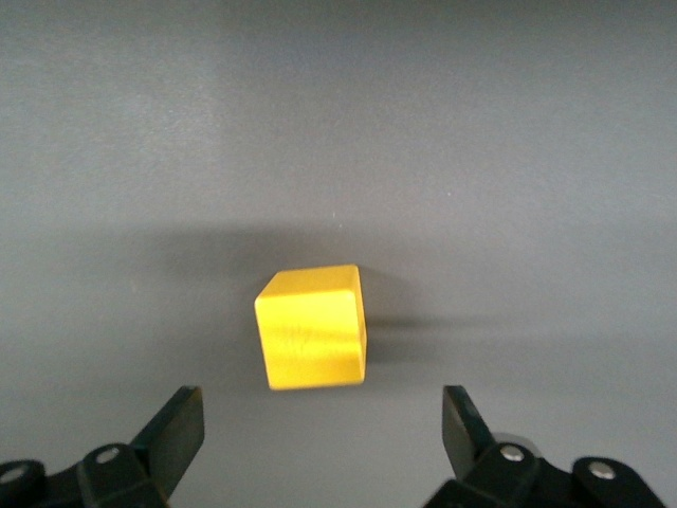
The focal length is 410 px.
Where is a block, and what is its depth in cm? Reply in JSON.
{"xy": [309, 309], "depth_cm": 18.5}
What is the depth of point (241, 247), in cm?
23.5
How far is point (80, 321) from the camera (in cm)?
25.3
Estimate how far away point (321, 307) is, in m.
0.184
